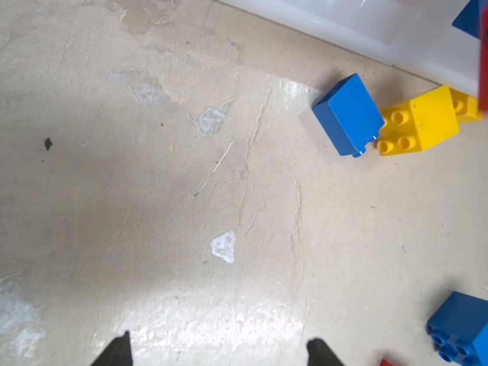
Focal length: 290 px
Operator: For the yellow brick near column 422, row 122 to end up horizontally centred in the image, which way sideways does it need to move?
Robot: left
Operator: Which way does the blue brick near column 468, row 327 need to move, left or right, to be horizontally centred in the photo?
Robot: left
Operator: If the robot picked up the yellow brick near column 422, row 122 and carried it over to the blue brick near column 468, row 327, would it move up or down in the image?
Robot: down
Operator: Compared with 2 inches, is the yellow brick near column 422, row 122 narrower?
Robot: yes
